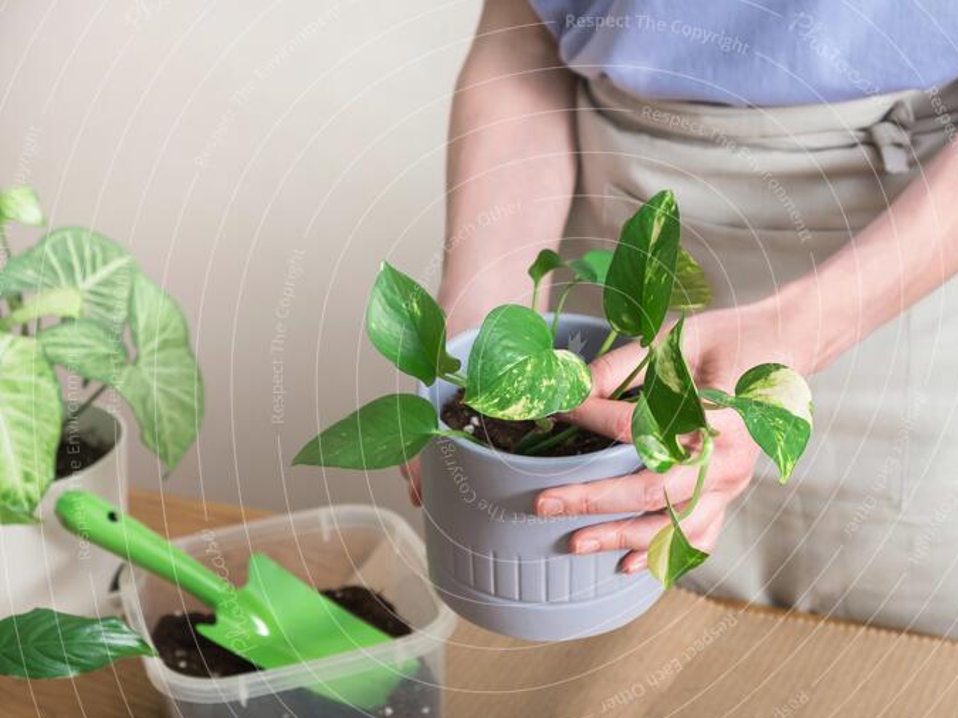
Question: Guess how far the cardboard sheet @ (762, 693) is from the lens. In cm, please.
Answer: The cardboard sheet @ (762, 693) sits about 116.4 centimetres away.

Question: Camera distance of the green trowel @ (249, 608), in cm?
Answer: Approximately 121.0 centimetres.

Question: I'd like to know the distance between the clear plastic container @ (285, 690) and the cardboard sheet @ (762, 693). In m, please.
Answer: Just about 0.318 metres.

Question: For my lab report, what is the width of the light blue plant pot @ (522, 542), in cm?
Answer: The light blue plant pot @ (522, 542): about 12.7 centimetres.

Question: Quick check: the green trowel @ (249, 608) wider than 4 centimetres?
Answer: yep

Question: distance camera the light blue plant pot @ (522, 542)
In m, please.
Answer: Roughly 0.954 metres from the viewpoint.

